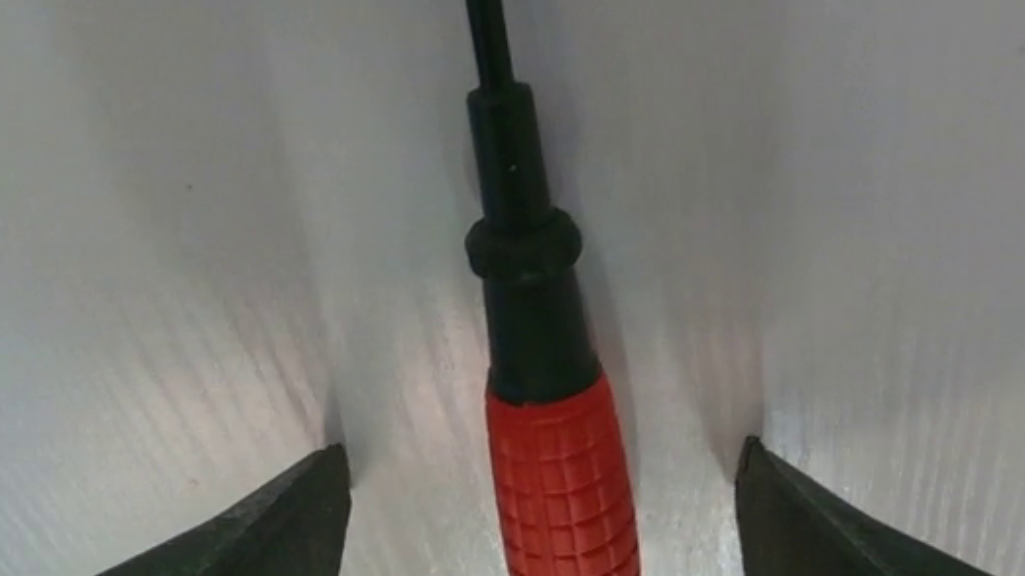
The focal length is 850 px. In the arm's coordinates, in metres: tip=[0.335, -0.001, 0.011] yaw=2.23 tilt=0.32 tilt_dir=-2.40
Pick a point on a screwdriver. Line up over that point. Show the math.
Screwdriver: pixel (551, 413)
Where the gripper would land: (541, 465)
Gap right in the picture ≈ 0.002 m
Gap up in the picture ≈ 0.022 m
Picture right, in the arm's axes = (cos(yaw), sin(yaw)) = (cos(2.23), sin(2.23)) = (-0.612, 0.790)
Picture up, in the arm's axes = (-sin(yaw), cos(yaw)) = (-0.790, -0.612)
Move = gap right × picture right + gap up × picture up = 0.002 × (-0.612, 0.790) + 0.022 × (-0.790, -0.612) = (-0.019, -0.012) m
Target = tip + move = (0.335, -0.001) + (-0.019, -0.012) = (0.316, -0.013) m
Distance to move = √((-0.019)² + (-0.012)²) = 0.022 m
Lined up to begin with (within 0.02 m)? 0.022 ≥ 0.02, so no
